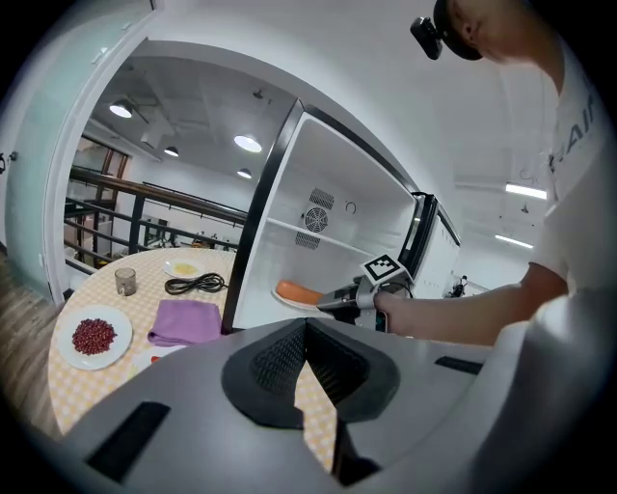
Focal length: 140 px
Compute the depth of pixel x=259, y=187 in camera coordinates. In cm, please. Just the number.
18.3
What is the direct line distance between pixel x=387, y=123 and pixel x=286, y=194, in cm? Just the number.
151.6
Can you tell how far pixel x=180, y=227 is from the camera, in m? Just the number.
3.329
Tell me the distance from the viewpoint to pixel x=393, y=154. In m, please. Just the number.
1.201
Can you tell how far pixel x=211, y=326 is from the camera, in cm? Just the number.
23.0
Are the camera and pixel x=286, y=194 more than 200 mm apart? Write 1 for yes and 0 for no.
1
